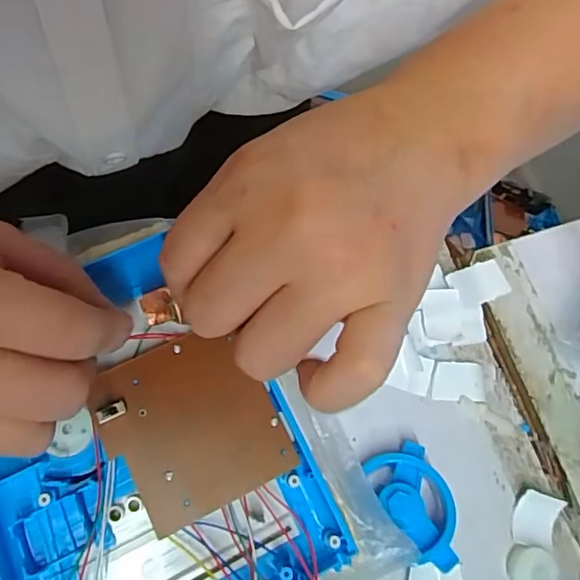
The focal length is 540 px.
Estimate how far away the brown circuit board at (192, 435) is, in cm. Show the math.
Opposite edges: (149, 348), (227, 503)
True size ≈ 7.6 cm
Apparent size = √((227 − 149)² + (503 − 348)²) = 174 px
Depth = focal length × true size / apparent size = 540 × 7.6 / 174 = 23.6 cm
